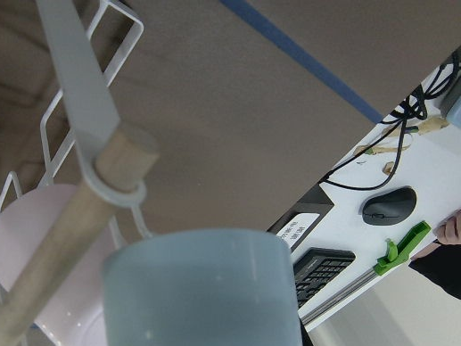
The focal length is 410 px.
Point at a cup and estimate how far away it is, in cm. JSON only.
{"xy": [202, 317], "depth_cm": 11.7}
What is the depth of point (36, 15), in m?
0.23
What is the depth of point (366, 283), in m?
1.00
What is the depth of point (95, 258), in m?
0.20
